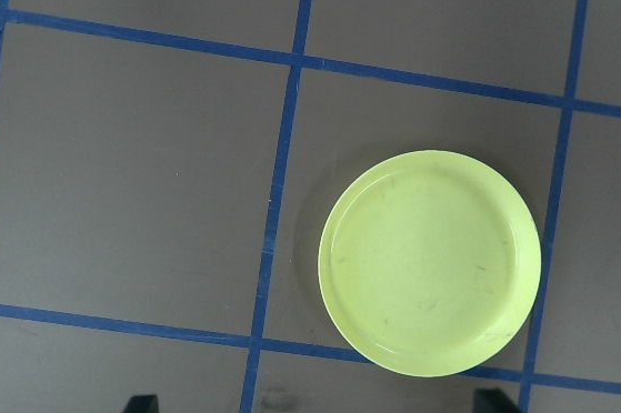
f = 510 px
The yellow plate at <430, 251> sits 43.1 centimetres from the camera.
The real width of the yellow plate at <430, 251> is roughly 18.4 centimetres.
